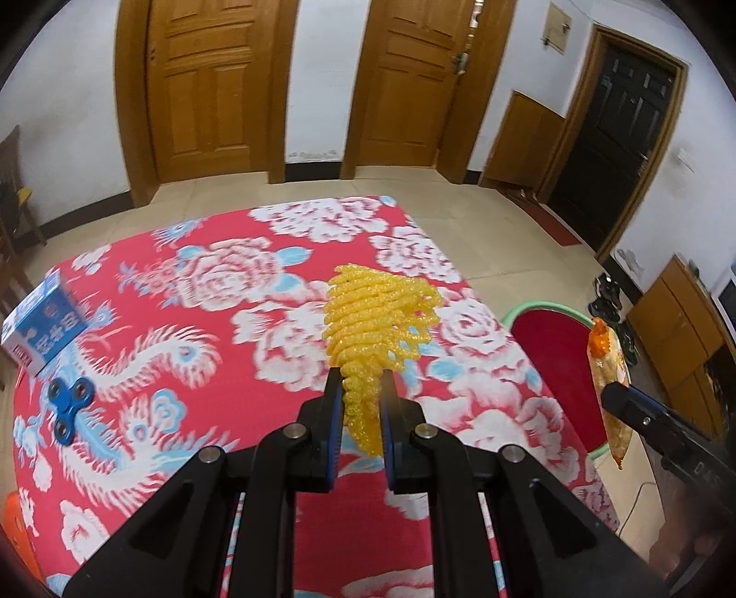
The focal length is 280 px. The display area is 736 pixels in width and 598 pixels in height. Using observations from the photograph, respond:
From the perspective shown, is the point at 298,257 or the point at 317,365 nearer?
the point at 317,365

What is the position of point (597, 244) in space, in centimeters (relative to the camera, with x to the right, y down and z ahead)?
(202.3, -51.8, 179.9)

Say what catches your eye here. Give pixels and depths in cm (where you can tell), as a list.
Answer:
- blue milk carton [41,327]
- basin [552,350]: 40.4 cm
- yellow foam net sleeve [373,322]
- red floral table [230,299]: 25.0 cm
- blue fidget spinner [68,405]

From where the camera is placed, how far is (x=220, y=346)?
21.6 centimetres

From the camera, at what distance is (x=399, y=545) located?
0.14 meters

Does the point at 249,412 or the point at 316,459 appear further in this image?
the point at 249,412

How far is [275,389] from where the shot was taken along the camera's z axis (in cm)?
20.1

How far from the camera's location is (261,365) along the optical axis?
212 mm

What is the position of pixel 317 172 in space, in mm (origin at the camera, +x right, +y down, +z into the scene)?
(-289, -814, 1592)

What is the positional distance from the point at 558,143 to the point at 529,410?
2.71 meters

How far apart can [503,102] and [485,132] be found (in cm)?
30.3

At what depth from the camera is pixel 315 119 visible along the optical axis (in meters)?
1.32

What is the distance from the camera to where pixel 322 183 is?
160.6 cm

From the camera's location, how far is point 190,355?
0.20 meters

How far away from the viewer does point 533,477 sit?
53 mm

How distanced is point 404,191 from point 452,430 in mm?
1735

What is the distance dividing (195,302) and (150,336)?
57 mm

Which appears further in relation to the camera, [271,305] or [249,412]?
[271,305]
